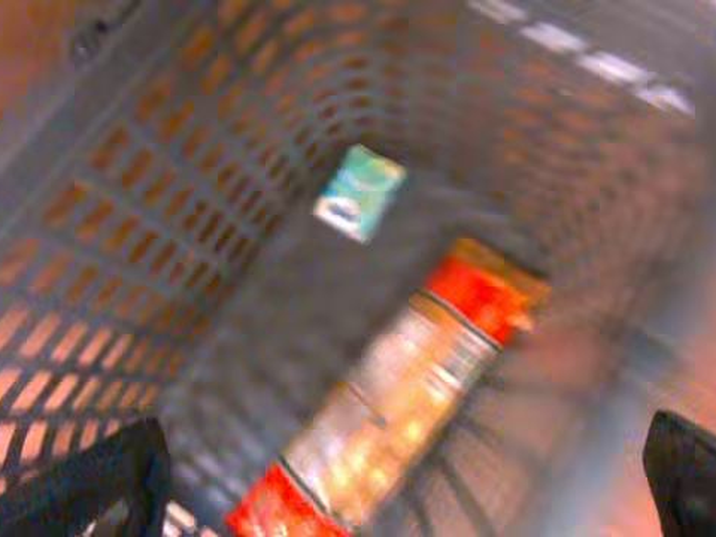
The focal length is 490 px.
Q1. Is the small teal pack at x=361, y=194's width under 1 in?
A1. no

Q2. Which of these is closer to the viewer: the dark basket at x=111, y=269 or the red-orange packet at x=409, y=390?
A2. Between the dark basket at x=111, y=269 and the red-orange packet at x=409, y=390, the one more in the foreground is the dark basket.

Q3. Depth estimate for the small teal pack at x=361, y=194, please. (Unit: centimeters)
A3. Seen from the camera, the small teal pack at x=361, y=194 lies at a depth of 42.4 cm.

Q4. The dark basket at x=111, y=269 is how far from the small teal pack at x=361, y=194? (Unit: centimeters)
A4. The estimated distance from the dark basket at x=111, y=269 to the small teal pack at x=361, y=194 is 20.2 cm.

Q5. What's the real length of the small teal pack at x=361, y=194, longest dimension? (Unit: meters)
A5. In real life, the small teal pack at x=361, y=194 is about 0.078 m long.

